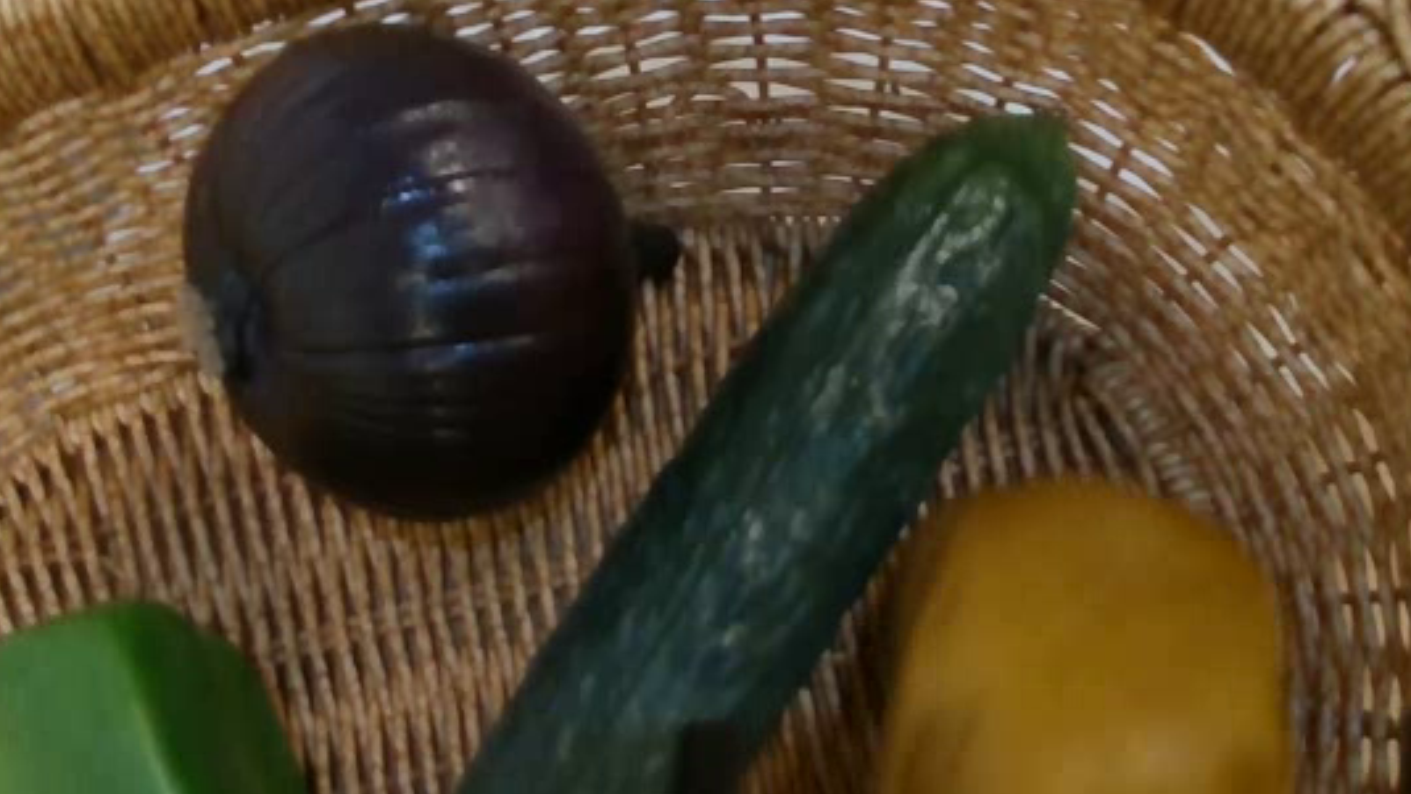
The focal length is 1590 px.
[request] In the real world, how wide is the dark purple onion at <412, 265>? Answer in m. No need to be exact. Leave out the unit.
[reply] 0.08
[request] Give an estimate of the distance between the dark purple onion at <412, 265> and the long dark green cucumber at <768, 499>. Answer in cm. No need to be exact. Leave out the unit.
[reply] 7
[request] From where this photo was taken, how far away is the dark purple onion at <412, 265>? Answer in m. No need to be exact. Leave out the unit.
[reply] 0.24
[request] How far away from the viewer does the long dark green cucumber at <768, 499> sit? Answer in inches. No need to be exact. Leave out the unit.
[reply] 10
